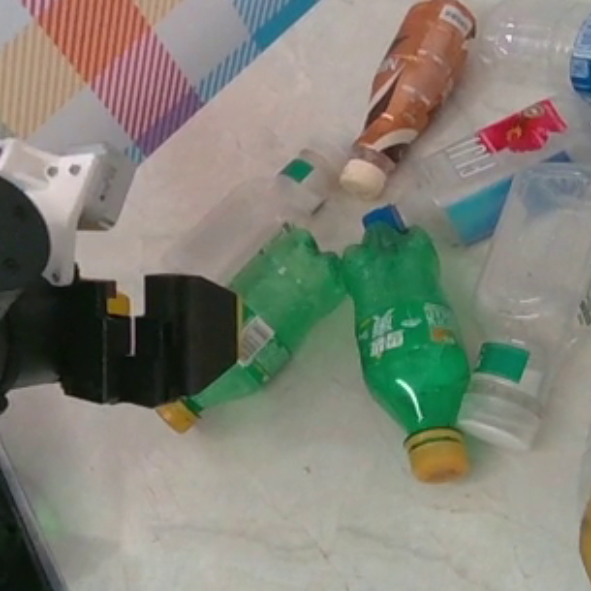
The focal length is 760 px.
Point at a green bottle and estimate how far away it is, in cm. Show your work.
Pixel: (415, 361)
Edge pixels: (361, 360), (458, 332)
Apparent span = sqrt((458 - 361)^2 + (360 - 332)^2) = 101 px
Actual span ≈ 5.8 cm
Depth = focal length * actual span / apparent span = 760 * 5.8 / 101 = 43.6 cm
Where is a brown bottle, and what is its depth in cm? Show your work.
Pixel: (423, 61)
Edge pixels: (353, 195), (456, 1)
Apparent span = sqrt((456 - 353)^2 + (195 - 1)^2) = 220 px
Actual span ≈ 17.0 cm
Depth = focal length * actual span / apparent span = 760 * 17.0 / 220 = 58.7 cm
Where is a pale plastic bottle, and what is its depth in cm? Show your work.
Pixel: (560, 225)
Edge pixels: (486, 439), (582, 165)
Apparent span = sqrt((582 - 486)^2 + (439 - 165)^2) = 290 px
Actual span ≈ 16.8 cm
Depth = focal length * actual span / apparent span = 760 * 16.8 / 290 = 44.0 cm
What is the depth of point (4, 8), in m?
0.694
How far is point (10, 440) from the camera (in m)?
0.625
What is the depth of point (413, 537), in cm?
42.2
